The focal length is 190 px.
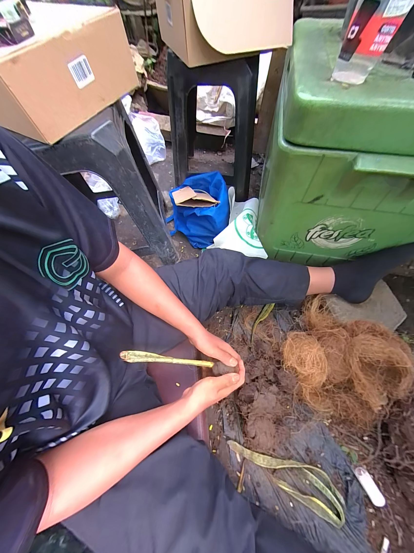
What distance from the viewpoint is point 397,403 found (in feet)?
1.340

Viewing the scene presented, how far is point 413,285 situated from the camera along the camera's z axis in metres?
0.662

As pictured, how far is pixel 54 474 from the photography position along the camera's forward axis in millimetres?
273

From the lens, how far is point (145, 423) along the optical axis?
13.83 inches

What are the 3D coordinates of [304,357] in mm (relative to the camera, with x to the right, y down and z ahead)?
(227, 189, 450)

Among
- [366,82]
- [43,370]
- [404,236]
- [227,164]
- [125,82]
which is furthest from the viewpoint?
[227,164]

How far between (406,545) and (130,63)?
1.125 metres

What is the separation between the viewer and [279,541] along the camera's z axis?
0.344m

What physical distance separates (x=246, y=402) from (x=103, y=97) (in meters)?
0.737

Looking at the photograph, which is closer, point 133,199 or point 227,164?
point 133,199

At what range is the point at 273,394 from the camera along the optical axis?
1.526ft

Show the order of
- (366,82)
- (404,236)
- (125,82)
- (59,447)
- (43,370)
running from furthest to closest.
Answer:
(404,236), (125,82), (366,82), (59,447), (43,370)

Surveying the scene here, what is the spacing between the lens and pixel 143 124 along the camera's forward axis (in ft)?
3.123

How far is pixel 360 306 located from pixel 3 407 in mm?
764

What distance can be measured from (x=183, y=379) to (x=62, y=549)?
0.343 meters

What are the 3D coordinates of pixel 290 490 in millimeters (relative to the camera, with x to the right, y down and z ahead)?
(190, 487, 439)

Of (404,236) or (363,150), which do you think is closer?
(363,150)

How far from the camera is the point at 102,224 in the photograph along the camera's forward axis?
0.339m

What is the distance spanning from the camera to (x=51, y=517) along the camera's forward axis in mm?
256

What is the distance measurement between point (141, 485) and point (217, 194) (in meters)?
0.831

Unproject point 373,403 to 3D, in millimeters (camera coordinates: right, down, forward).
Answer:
(343, 261, 397)

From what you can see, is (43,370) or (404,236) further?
(404,236)

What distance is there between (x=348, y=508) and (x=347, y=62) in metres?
0.873
